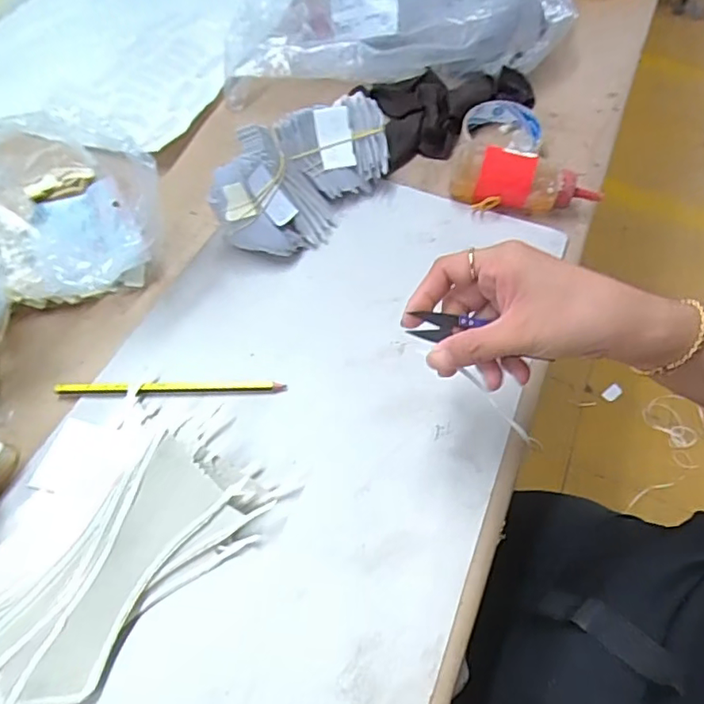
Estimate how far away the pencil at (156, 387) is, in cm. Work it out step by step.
Edges: (53, 389), (286, 387)
Actual size across the line of sight ≈ 17.4 cm
Size in the image = √((286 − 53)² + (389 − 387)²) = 233 px
Focal length ≈ 560 px
Distance = focal length × actual size / size in the image = 560 × 17.4 / 233 = 41.8 cm
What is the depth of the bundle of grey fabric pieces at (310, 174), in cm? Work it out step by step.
Edges: (211, 206), (388, 149)
Actual size across the line of sight ≈ 17.2 cm
Size in the image = √((388 − 211)² + (206 − 149)²) = 186 px
Distance = focal length × actual size / size in the image = 560 × 17.2 / 186 = 51.8 cm
